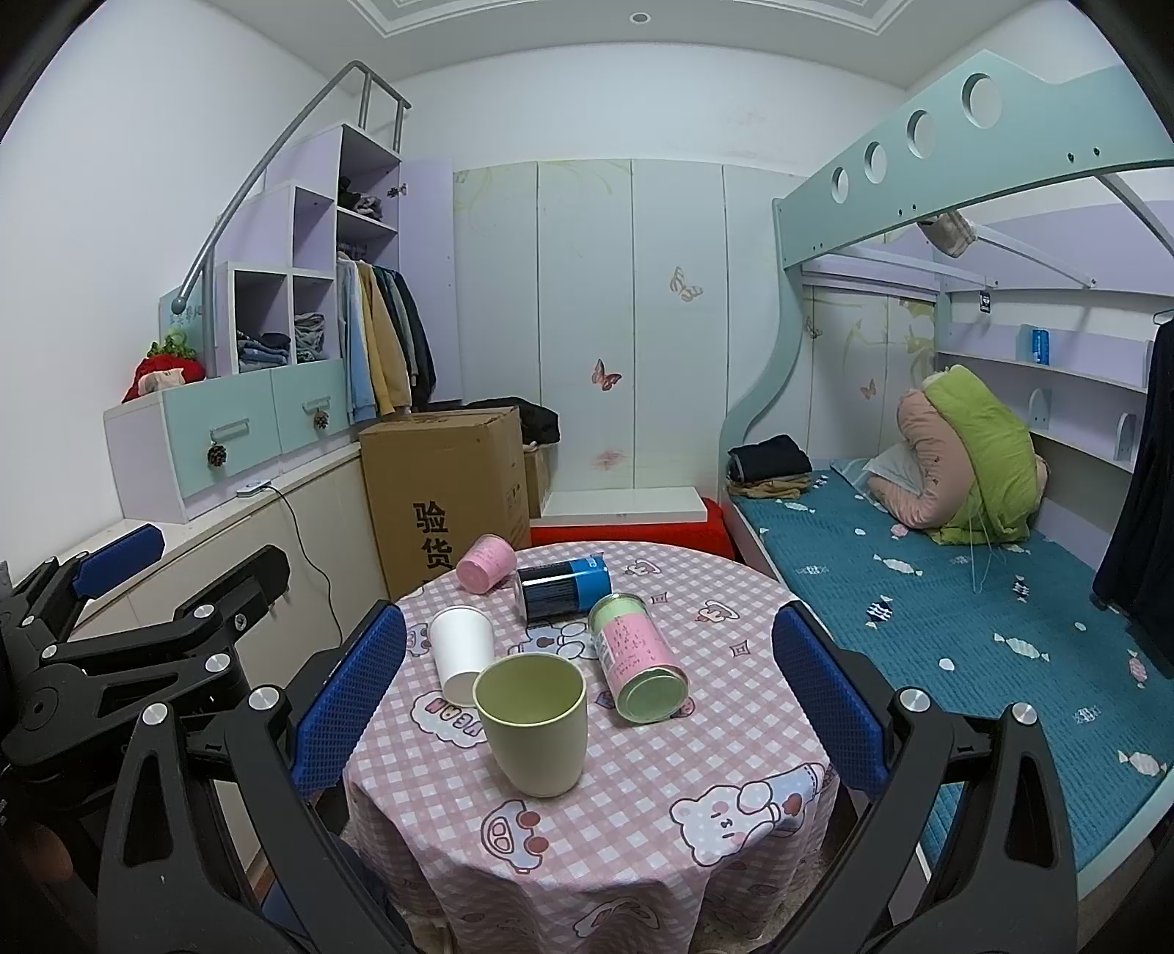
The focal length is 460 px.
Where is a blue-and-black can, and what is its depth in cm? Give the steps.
Location: (562, 588)
Edge pixels: (522, 598), (610, 581)
Size in the image = sqrt((610 - 522)^2 + (598 - 581)^2) = 90 px
Physical size ≈ 10.8 cm
Distance = focal length * physical size / size in the image = 460 * 10.8 / 90 = 55.2 cm
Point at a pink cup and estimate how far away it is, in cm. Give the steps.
Location: (486, 562)
Edge pixels: (464, 589), (509, 544)
Size in the image = sqrt((509 - 464)^2 + (589 - 544)^2) = 64 px
Physical size ≈ 9.1 cm
Distance = focal length * physical size / size in the image = 460 * 9.1 / 64 = 65.4 cm
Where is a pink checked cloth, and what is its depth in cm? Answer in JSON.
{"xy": [588, 793], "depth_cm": 29.6}
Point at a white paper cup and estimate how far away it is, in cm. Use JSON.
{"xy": [461, 654], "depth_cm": 39.7}
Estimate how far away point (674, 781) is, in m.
0.300
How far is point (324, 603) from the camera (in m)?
1.066
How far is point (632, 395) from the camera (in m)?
1.889
